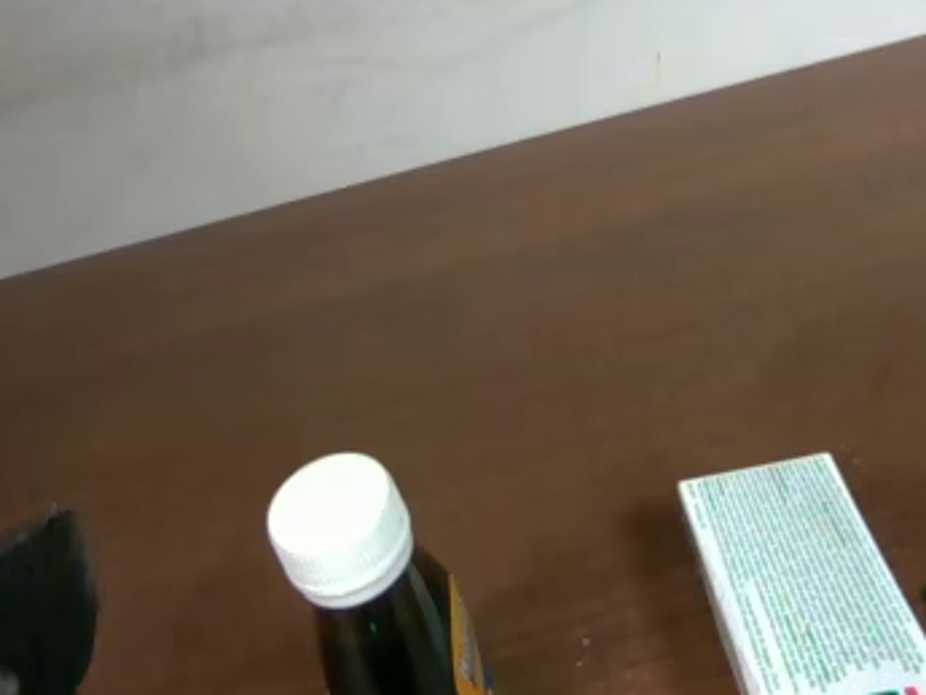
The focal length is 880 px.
Right or left: which way to slide the gripper toward the bottle?
Left.
The gripper tips — how far from the white-and-green cardboard box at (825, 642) (centimeters)?
About 17.6 cm.
Along the gripper's own up/down axis, how far is the bottle from the gripper's pointing line (centimeters)?
Down by 9.0 cm.
How much approach distance remains between the fingertips and the white cap (centimeters)?
About 6.2 cm.
